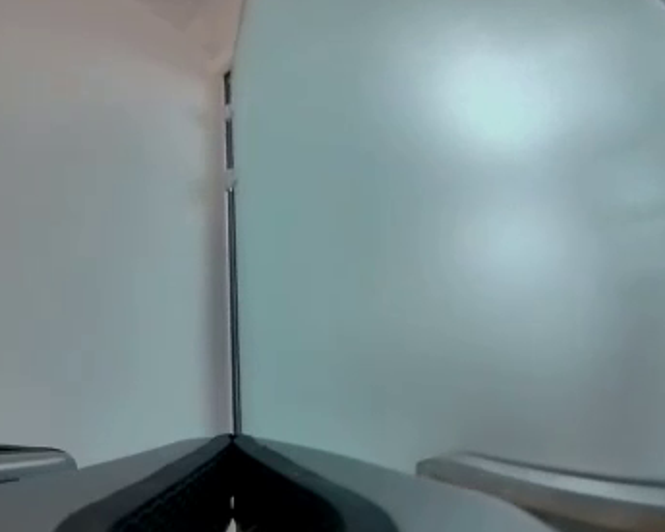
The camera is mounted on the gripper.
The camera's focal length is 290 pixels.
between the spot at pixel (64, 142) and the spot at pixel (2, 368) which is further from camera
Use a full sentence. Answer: Out of the spot at pixel (64, 142) and the spot at pixel (2, 368), the one further from the camera is the spot at pixel (64, 142).
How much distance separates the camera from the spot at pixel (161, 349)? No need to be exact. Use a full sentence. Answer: The camera's distance to the spot at pixel (161, 349) comes out to 613 mm.
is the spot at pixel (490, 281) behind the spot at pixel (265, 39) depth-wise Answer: no
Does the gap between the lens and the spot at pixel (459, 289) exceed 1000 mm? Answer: no
